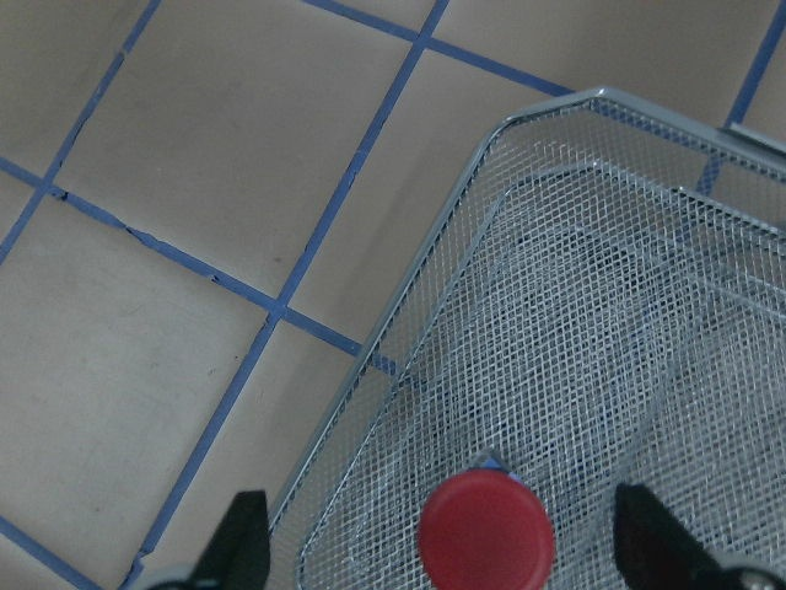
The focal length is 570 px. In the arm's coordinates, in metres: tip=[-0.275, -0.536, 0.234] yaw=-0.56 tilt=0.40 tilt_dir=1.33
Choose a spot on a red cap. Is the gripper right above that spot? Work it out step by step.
Red cap: pixel (484, 534)
Spot straight below the gripper: (438, 499)
Gap right in the image ≈ 0.012 m
Gap up in the image ≈ -0.010 m
Image right, in the arm's axes = (cos(yaw), sin(yaw)) = (cos(-0.56), sin(-0.56)) = (0.847, -0.531)
Image up, in the arm's axes = (-sin(yaw), cos(yaw)) = (0.531, 0.847)
Move = gap right × image right + gap up × image up = 0.012 × (0.847, -0.531) + (-0.010) × (0.531, 0.847) = (0.005, -0.015) m
New position = tip + move = (-0.275, -0.536) + (0.005, -0.015) = (-0.270, -0.551) m
Distance to move = √(0.005² + (-0.015)²) = 0.016 m
Lined up (within 0.02 m)? 0.016 < 0.02, so yes
